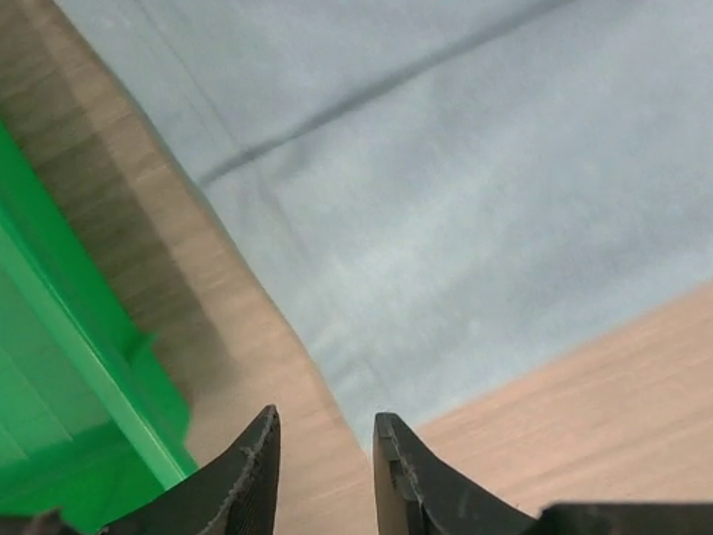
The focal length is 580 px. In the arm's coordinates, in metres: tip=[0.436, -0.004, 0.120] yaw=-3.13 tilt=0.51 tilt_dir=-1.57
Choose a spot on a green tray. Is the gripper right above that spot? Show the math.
Green tray: pixel (25, 399)
Where the gripper would land: (331, 302)
Gap right in the image ≈ -0.143 m
Gap up in the image ≈ -0.046 m
Image right, in the arm's axes = (cos(yaw), sin(yaw)) = (cos(-3.13), sin(-3.13)) = (-1.000, -0.012)
Image up, in the arm's axes = (-sin(yaw), cos(yaw)) = (0.012, -1.000)
Move = gap right · image right + gap up · image up = -0.143 · (-1.000, -0.012) + (-0.046) · (0.012, -1.000) = (0.142, 0.048) m
Target = tip + move = (0.436, -0.004) + (0.142, 0.048) = (0.578, 0.044) m
Length of the move = √(0.142² + 0.048²) = 0.150 m
Lined up (within 0.02 m)? 0.150 ≥ 0.02, so no
